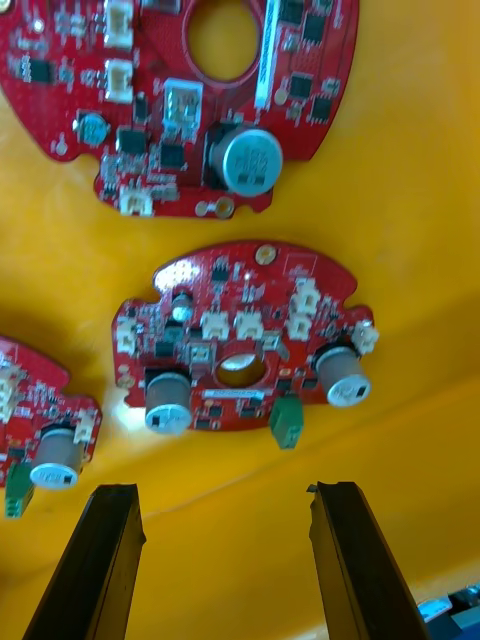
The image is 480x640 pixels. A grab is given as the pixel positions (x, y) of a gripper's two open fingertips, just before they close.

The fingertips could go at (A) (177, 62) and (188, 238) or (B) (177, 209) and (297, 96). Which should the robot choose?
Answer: B

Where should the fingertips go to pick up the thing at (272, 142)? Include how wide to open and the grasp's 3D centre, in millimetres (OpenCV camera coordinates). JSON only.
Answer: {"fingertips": [[207, 222], [270, 82]], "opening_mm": 40, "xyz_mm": [2, -42, 107]}

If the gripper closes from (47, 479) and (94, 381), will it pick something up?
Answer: Yes

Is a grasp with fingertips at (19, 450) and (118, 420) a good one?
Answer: Yes

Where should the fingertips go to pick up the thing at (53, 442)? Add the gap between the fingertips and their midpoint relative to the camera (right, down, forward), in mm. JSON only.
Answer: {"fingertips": [[10, 422], [115, 445]], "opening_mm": 38, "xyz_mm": [-60, 45, 142]}

